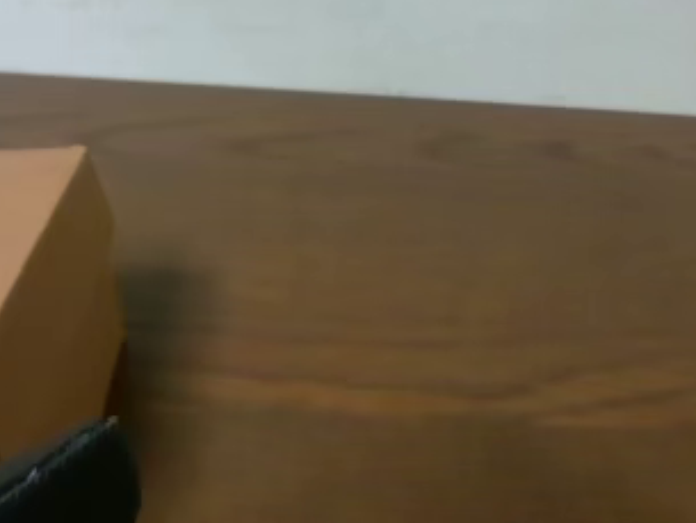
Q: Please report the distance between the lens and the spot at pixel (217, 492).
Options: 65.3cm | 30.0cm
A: 30.0cm
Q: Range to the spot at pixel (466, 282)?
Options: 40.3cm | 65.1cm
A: 40.3cm
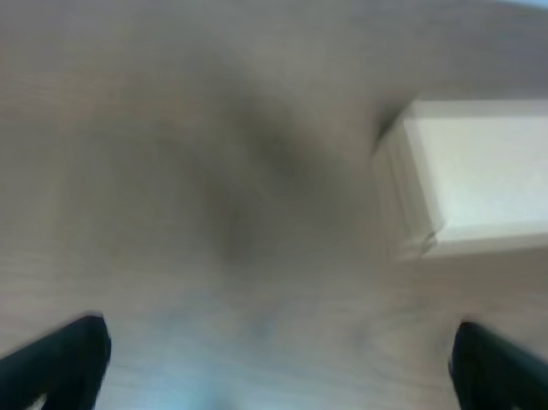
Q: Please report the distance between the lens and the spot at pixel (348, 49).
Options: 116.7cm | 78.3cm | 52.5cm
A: 52.5cm
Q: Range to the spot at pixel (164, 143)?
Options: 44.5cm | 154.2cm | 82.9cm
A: 44.5cm
